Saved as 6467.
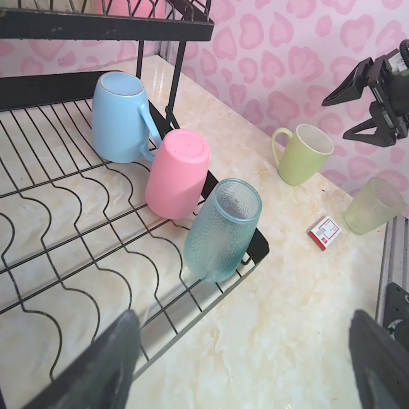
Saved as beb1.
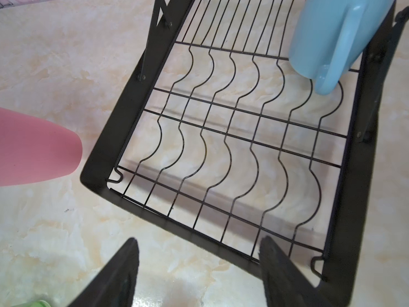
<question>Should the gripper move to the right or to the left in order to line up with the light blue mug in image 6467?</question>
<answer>left</answer>
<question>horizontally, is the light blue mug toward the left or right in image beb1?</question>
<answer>right</answer>
